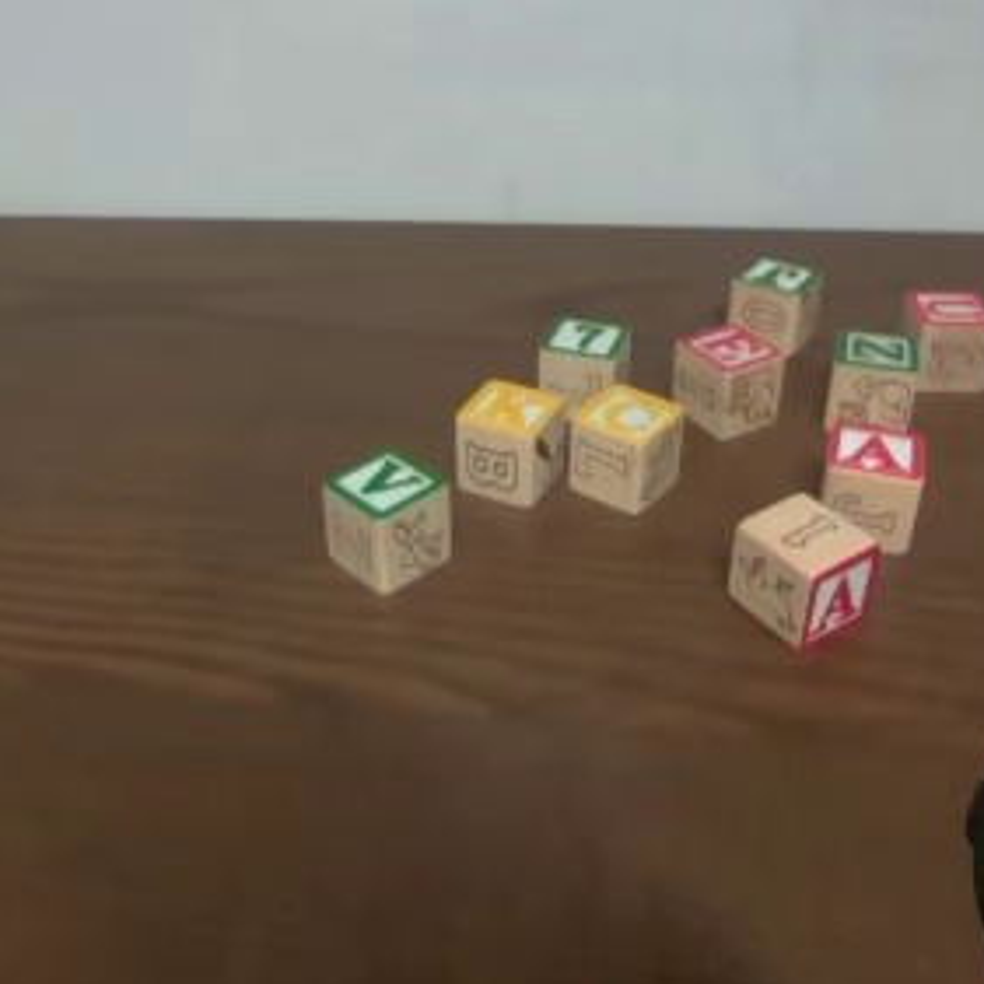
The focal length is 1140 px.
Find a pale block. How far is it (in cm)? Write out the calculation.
Location: (807, 558)
Endpoints: (738, 525), (864, 615)
Size in pixels = √((864 − 738)² + (615 − 525)²) = 155 px
Actual size ≈ 4.6 cm
Depth = focal length × actual size ÷ size in pixels = 1140 × 4.6 ÷ 155 = 33.8 cm
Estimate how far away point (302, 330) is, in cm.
52.2
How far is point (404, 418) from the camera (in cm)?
45.3
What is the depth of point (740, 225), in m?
0.60
